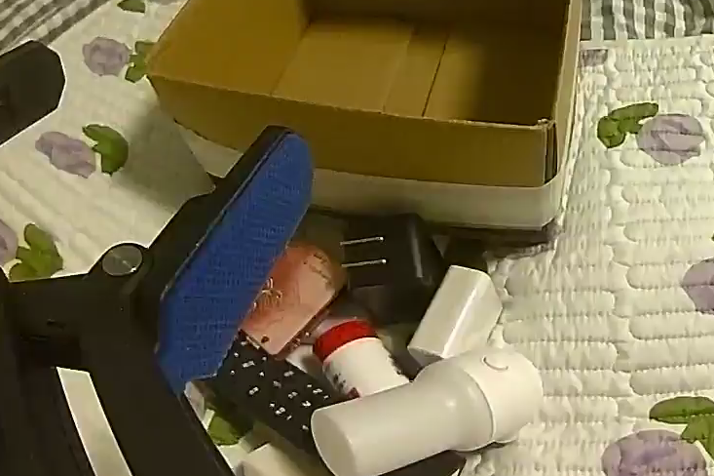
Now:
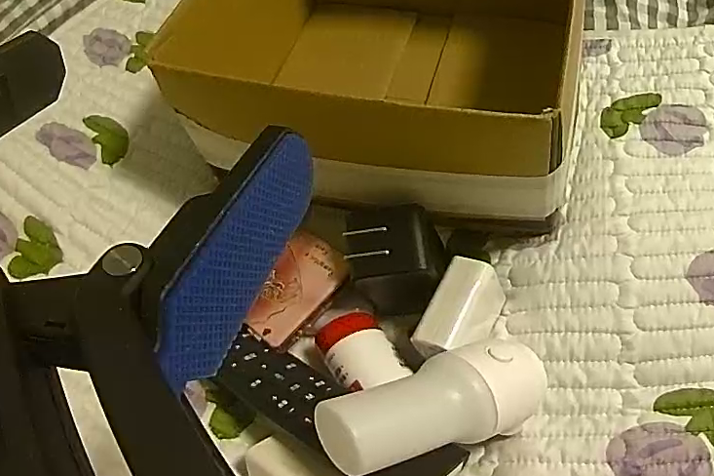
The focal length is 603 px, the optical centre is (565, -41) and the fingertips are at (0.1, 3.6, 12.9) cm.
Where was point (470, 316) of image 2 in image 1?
[467, 324]
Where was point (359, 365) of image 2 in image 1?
[357, 373]
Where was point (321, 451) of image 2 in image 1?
[318, 458]
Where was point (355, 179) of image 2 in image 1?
[352, 189]
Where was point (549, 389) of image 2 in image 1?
[545, 397]
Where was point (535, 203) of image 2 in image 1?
[531, 213]
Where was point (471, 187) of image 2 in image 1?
[468, 197]
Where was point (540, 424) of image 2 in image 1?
[536, 432]
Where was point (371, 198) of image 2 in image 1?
[368, 207]
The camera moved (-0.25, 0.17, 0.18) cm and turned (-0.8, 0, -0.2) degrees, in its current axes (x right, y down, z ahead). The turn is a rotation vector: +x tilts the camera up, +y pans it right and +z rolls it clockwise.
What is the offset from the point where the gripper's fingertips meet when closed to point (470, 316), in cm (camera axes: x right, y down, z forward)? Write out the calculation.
In image 1: (467, 324)
Lens distortion: too large to triangulate
Estimated depth ≈ 24.3 cm
Right of the camera ≈ -4.4 cm
Down from the camera ≈ 16.6 cm
Offset = (right, down, depth) - fingertips = (-4.4, 16.6, 24.3) - (0.1, 3.6, 12.9) = (-4.5, 13.0, 11.4) cm
Between the fingers? no
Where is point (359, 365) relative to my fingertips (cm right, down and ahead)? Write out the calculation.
In image 1: (357, 373)
Lens distortion: too large to triangulate
Estimated depth ≈ 21.9 cm
Right of the camera ≈ -9.4 cm
Down from the camera ≈ 18.6 cm
Offset = (right, down, depth) - fingertips = (-9.4, 18.6, 21.9) - (0.1, 3.6, 12.9) = (-9.5, 15.0, 9.0) cm
Between the fingers? no
